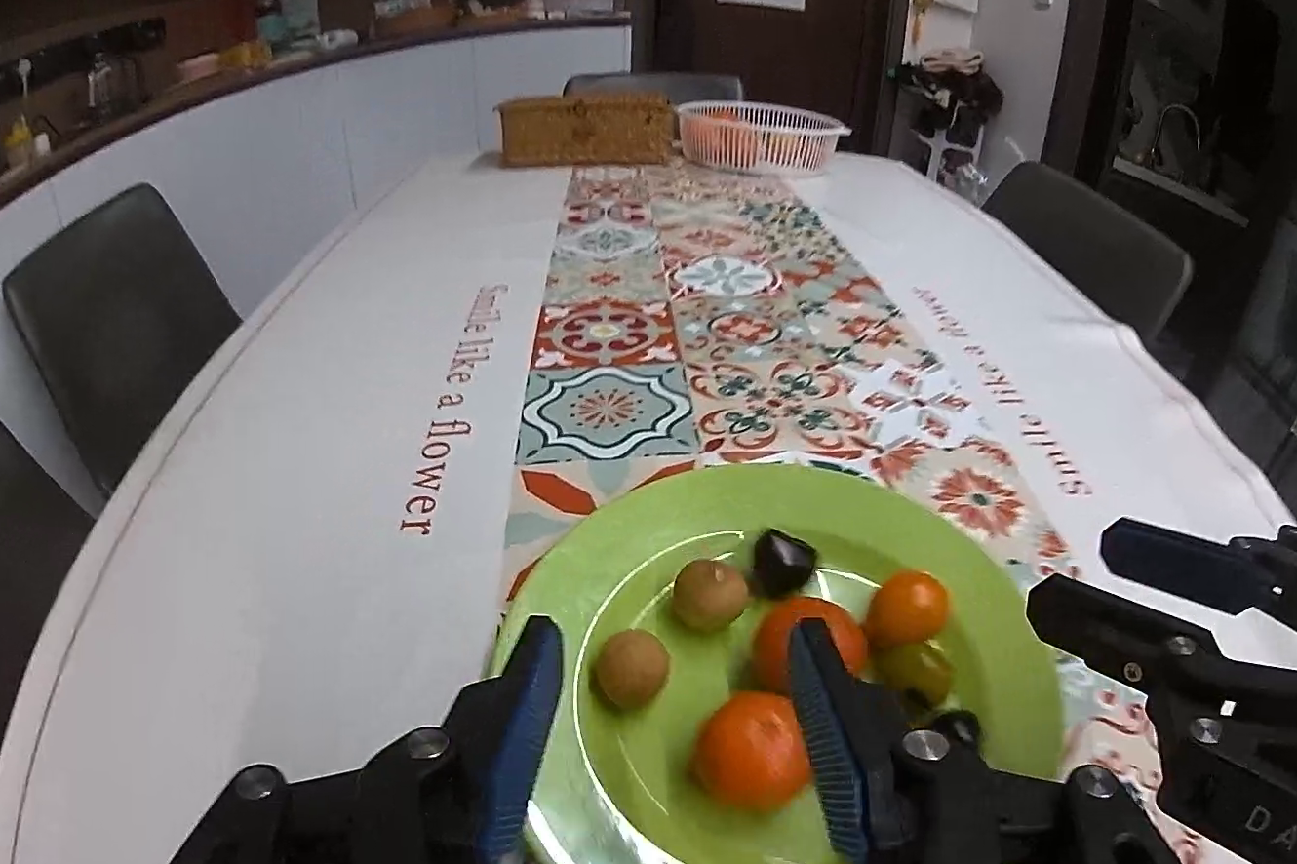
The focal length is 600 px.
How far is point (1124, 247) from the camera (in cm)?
51.6
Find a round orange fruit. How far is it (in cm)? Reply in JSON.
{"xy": [749, 756], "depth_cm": 16.6}
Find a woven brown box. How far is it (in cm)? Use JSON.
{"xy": [586, 127], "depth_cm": 75.1}
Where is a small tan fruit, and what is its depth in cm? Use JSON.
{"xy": [711, 593], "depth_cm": 22.7}
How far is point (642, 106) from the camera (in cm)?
73.9
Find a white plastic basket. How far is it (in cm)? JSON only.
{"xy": [776, 139], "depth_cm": 76.3}
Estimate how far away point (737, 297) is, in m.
0.46
